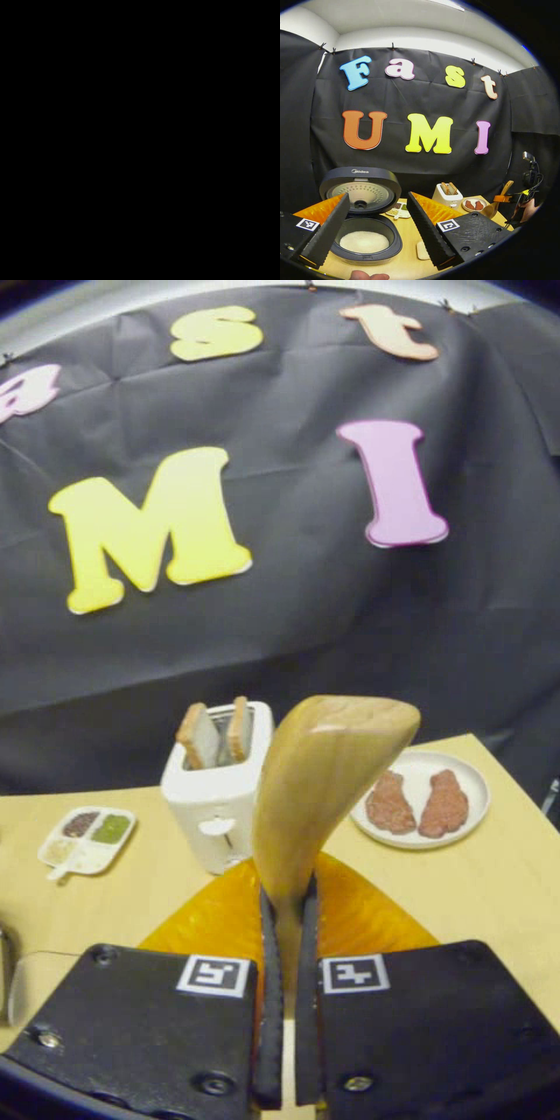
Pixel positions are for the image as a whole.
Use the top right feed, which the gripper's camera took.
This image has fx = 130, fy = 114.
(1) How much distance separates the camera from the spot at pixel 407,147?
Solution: That's 83.1cm.
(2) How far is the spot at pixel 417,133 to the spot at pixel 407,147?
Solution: 13.1cm or so.
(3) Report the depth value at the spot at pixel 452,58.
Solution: 87.4cm, roughly.
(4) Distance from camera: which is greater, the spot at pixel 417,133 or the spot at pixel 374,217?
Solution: The more distant is the spot at pixel 417,133.
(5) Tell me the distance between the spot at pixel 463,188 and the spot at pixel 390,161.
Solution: Roughly 63.0cm in a straight line.
